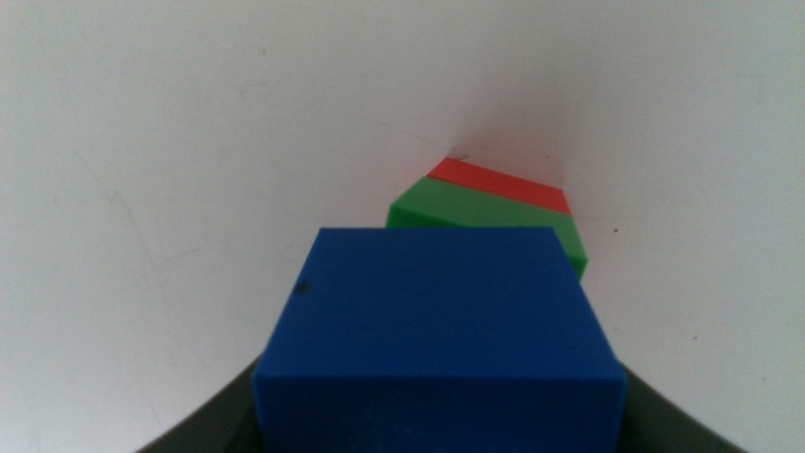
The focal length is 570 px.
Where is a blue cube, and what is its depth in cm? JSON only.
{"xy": [440, 352], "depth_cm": 9.7}
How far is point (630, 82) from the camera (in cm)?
20.9
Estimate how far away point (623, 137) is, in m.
0.213
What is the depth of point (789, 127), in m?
0.202
